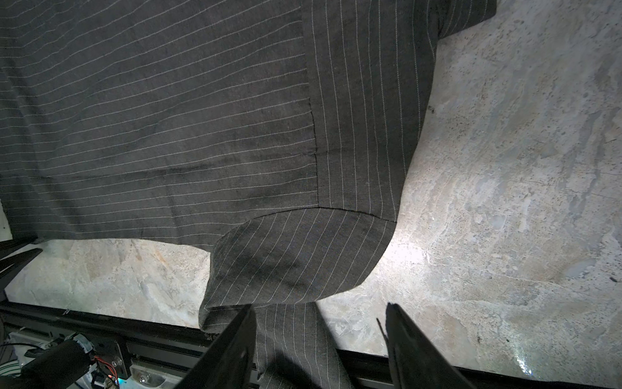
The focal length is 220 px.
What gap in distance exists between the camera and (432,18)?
15.0 centimetres

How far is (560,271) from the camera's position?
162 mm

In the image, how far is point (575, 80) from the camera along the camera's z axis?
0.14m

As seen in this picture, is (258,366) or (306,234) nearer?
(306,234)

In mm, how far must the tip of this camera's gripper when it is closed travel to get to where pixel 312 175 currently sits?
126

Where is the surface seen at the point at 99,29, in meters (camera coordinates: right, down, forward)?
(-0.246, -0.172, 0.247)

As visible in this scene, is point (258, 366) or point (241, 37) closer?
point (241, 37)

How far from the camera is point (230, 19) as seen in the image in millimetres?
200

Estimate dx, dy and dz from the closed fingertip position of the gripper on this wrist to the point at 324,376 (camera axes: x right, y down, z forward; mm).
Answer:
(9, 133, 136)

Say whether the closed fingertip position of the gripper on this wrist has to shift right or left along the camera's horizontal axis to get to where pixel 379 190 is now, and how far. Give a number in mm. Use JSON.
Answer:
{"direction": "right", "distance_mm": 54}

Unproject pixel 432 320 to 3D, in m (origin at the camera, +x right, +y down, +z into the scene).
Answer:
(0.104, 0.109, 0.198)

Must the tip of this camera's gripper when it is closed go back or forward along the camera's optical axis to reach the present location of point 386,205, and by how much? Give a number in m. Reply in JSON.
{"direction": "forward", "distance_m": 0.093}

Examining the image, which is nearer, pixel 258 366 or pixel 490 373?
pixel 490 373

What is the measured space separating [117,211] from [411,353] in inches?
14.82

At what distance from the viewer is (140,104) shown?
0.818 ft

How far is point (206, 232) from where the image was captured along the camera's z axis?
10.04 inches

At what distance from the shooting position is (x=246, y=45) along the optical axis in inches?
7.87

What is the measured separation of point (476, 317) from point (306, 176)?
186 mm

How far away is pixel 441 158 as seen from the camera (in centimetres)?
17.2

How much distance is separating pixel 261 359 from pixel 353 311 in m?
0.13

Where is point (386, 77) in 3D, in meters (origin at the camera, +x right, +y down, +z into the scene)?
(0.054, -0.083, 0.170)

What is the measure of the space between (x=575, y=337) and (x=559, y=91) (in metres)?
0.17

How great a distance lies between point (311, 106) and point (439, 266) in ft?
0.56

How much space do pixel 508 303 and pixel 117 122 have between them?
44.0 centimetres

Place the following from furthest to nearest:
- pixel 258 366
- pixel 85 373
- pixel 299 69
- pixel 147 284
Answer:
pixel 85 373, pixel 147 284, pixel 258 366, pixel 299 69

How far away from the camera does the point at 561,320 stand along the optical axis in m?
0.17

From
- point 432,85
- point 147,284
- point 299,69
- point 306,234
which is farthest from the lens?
point 147,284
